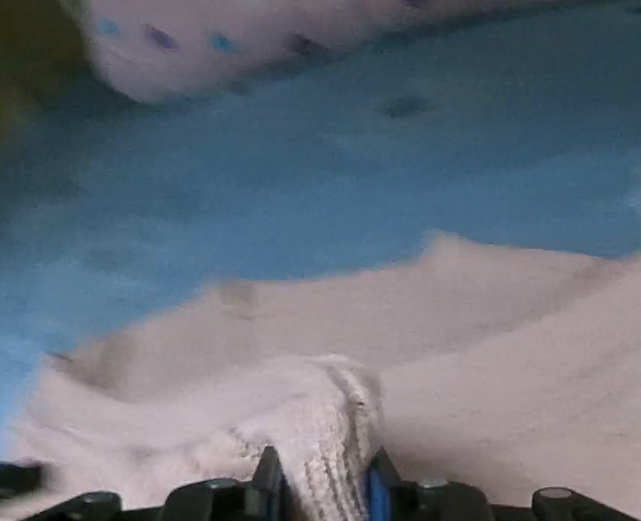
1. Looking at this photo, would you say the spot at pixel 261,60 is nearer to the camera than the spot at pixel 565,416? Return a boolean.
False
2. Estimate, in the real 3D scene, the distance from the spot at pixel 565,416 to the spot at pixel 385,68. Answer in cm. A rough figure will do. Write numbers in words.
Fifty-nine centimetres.
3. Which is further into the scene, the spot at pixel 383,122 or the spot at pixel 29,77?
The spot at pixel 29,77.
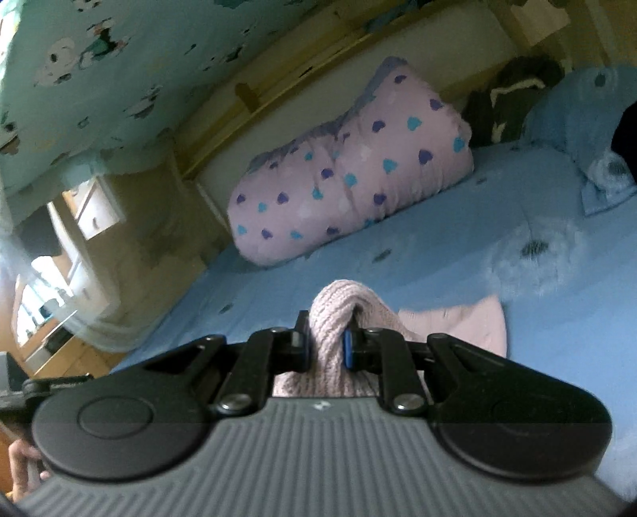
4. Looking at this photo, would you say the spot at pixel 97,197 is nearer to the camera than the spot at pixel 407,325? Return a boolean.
False
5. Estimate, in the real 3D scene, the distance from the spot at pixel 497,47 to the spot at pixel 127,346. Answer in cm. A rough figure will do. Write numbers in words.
Two hundred eight centimetres.
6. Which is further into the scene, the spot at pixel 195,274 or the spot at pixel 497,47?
The spot at pixel 195,274.
